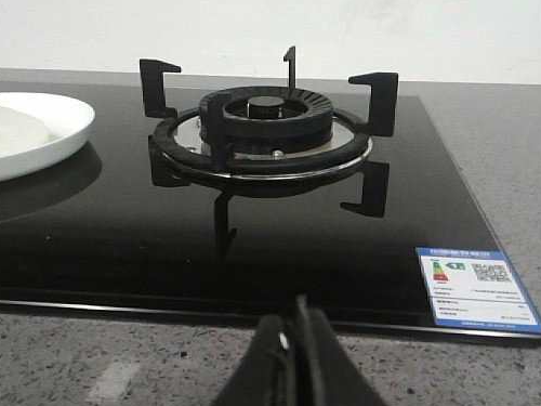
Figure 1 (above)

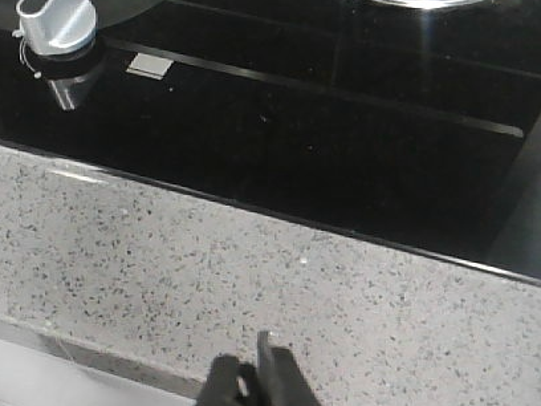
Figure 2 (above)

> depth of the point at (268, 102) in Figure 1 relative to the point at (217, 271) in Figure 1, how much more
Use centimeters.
16.5 cm
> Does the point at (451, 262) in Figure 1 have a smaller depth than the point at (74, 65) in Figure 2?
yep
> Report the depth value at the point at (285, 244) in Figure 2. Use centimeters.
30.9 cm
